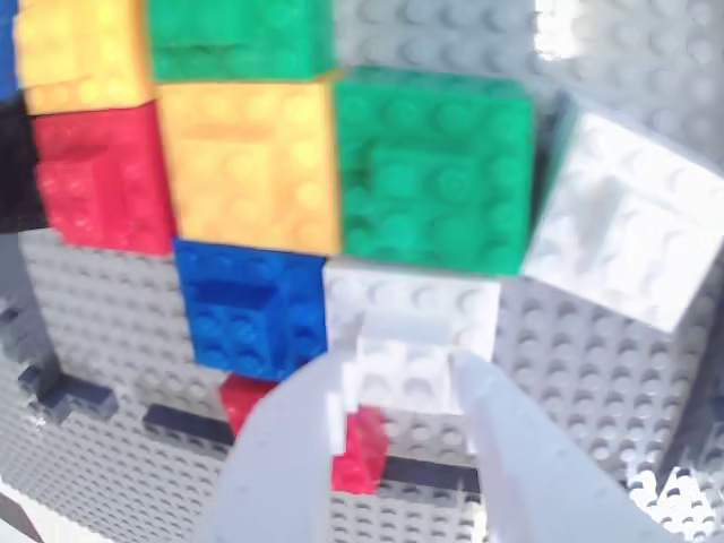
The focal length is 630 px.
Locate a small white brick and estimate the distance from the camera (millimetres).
<404, 359>, 111 millimetres
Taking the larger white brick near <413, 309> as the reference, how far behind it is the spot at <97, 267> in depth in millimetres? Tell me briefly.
Just about 42 millimetres.
